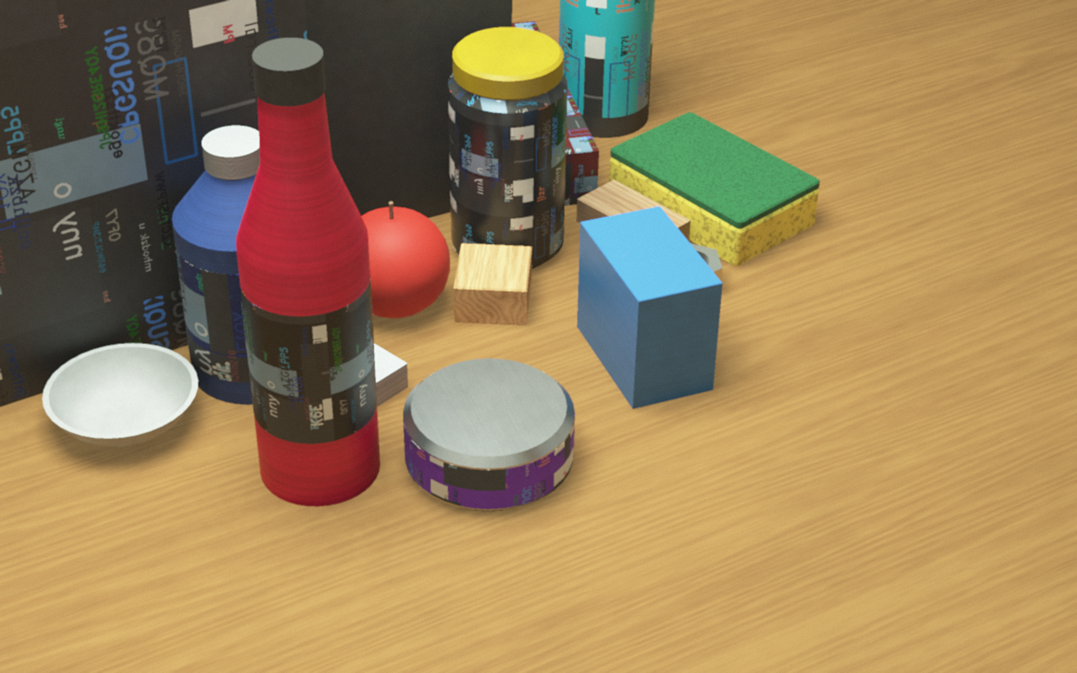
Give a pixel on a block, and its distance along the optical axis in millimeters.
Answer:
(648,306), 905 millimeters

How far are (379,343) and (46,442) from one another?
0.185m

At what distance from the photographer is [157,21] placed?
34.18 inches

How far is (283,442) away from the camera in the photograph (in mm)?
858

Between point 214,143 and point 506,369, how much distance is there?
0.600ft

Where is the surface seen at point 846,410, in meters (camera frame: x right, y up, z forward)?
(0.162, -0.039, 0.943)

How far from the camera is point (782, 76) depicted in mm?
1235

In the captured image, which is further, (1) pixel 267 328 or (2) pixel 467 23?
(2) pixel 467 23

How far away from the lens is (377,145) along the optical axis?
3.415 feet

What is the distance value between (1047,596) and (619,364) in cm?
24.7

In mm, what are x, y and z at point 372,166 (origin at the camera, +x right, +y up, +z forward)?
(-97, 99, 1047)

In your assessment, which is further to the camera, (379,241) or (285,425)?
(379,241)

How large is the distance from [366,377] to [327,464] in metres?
0.048

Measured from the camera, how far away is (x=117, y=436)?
2.910ft

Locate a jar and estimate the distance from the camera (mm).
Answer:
(508, 141), 982 mm

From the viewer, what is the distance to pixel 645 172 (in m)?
1.074

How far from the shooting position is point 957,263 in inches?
41.53

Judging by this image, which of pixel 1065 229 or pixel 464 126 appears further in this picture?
pixel 1065 229

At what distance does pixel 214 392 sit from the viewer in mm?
943
